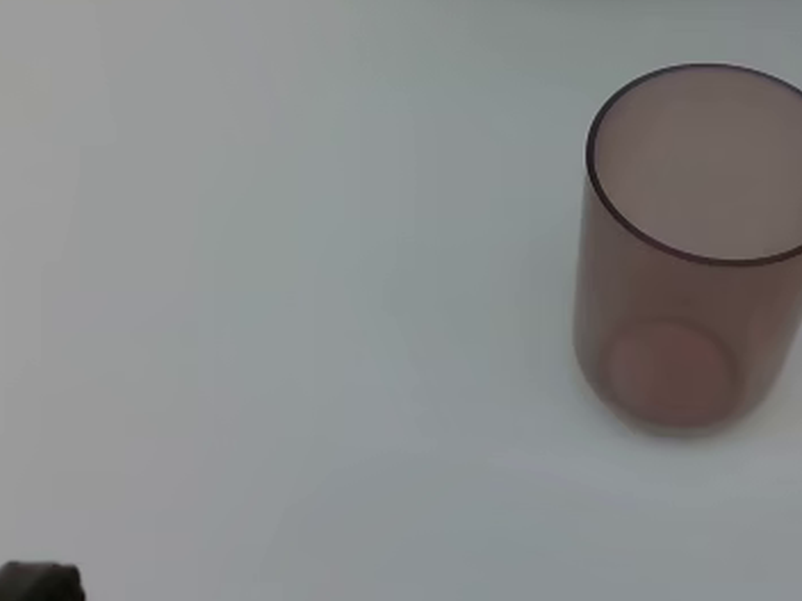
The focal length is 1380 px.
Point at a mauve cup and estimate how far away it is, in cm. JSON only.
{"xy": [721, 174], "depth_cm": 36.8}
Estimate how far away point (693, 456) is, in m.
0.404
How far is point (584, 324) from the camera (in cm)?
38.9
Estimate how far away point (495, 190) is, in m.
0.466
